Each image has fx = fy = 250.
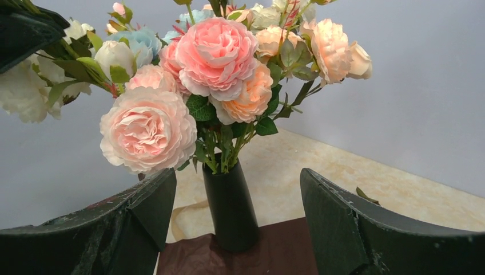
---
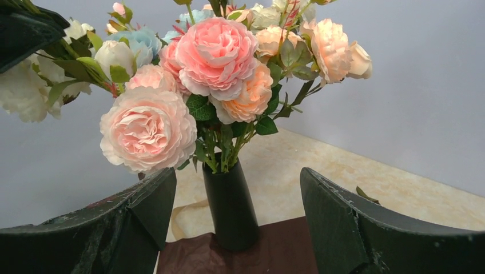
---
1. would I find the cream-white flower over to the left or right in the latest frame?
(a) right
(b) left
b
